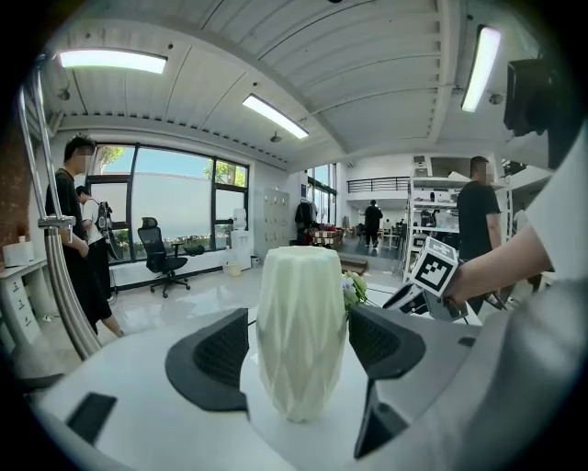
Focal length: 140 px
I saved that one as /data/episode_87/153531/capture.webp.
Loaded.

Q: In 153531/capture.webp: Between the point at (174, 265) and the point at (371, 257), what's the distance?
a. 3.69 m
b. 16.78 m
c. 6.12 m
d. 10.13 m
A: a
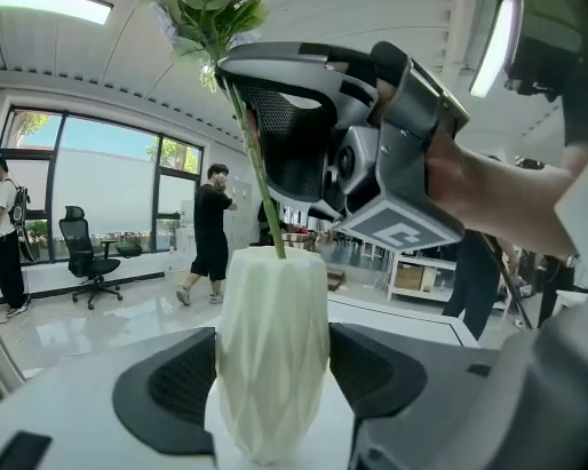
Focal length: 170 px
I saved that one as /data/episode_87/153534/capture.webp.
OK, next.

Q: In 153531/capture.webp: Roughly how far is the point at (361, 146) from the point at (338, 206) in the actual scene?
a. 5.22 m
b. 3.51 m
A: b
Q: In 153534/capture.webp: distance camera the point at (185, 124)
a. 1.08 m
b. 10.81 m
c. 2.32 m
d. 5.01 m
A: c
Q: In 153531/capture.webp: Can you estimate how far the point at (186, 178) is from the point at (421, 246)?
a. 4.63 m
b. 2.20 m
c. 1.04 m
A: a
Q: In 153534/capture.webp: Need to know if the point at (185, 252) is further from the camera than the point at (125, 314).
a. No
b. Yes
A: b
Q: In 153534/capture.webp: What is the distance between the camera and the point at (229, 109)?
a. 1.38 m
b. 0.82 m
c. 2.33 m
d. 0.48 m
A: c
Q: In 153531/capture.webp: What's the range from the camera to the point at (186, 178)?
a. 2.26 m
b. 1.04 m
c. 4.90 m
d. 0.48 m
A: a
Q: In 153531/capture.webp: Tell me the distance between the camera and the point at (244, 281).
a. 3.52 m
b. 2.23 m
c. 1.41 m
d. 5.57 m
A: b
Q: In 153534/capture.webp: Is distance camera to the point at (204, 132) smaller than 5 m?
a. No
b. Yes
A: b
